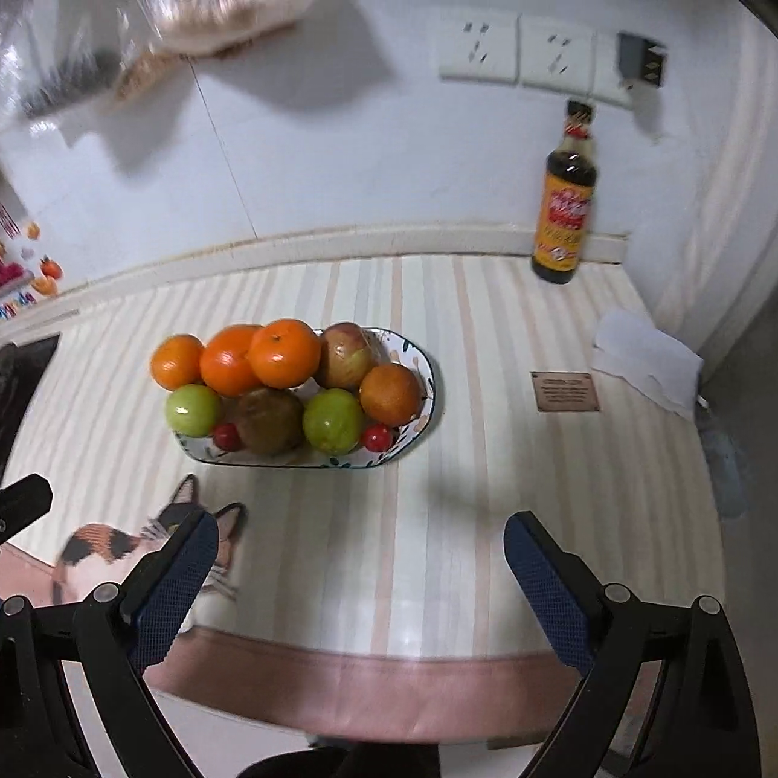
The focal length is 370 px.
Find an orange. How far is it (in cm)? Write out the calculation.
Position in the image: (287, 347)
Opposite edges: (257, 375), (313, 331)
Size in pixels = sqrt((313 - 257)**2 + (375 - 331)**2) = 71 px
Actual size ~ 6.1 cm
Distance from the camera = focal length * actual size / size in pixels = 370 * 6.1 / 71 = 31.8 cm
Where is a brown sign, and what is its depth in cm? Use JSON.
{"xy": [559, 391], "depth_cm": 35.3}
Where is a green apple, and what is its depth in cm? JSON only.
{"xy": [192, 410], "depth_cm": 33.6}
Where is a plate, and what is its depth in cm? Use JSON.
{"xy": [400, 350], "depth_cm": 37.7}
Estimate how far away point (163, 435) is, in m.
0.395
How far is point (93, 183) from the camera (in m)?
0.366
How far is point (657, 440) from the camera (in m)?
0.305
